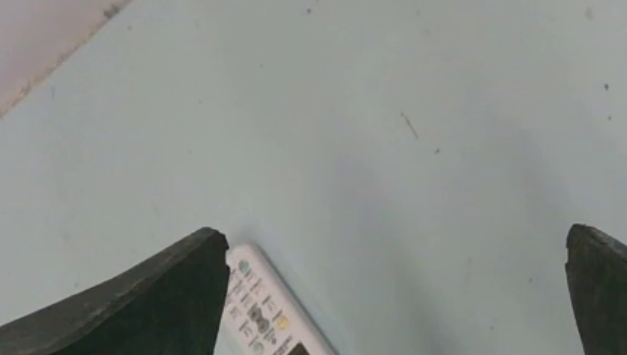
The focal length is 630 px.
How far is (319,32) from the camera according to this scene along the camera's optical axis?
0.506m

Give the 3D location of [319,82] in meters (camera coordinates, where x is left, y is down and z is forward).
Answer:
(-0.006, -0.074, 0.492)

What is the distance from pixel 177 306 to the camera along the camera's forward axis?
11.9cm

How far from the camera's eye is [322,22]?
506 millimetres

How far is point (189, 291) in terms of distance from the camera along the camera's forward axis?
12.5 centimetres

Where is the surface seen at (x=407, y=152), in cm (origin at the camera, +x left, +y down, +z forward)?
(-6.5, -1.7, 43.0)

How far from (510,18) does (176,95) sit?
30.7 centimetres

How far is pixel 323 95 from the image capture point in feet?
1.592

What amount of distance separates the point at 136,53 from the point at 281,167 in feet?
0.765

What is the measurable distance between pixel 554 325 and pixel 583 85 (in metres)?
0.147

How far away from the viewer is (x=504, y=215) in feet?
1.239

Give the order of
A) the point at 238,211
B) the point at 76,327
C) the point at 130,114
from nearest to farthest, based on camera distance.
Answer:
1. the point at 76,327
2. the point at 238,211
3. the point at 130,114

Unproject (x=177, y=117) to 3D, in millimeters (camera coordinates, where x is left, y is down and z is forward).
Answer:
(117, -53, 572)

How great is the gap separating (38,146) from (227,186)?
266 millimetres

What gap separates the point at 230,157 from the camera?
1.713ft

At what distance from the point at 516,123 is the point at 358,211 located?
0.124m

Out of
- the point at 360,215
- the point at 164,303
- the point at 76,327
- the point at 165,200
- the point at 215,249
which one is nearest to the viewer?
the point at 76,327

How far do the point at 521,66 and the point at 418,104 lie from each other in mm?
75

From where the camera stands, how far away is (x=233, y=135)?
0.527 meters

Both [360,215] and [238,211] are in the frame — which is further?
[238,211]

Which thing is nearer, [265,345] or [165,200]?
[265,345]

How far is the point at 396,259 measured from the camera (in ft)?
1.351
